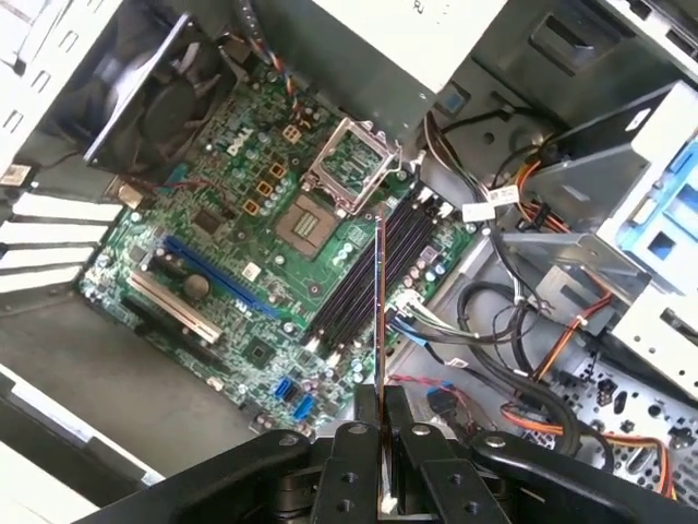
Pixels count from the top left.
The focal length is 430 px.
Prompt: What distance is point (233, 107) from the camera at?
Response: 34.9 cm

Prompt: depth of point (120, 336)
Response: 34.7 cm

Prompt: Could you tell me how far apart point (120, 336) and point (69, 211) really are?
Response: 11.1 cm

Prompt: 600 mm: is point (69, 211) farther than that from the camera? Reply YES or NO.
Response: NO

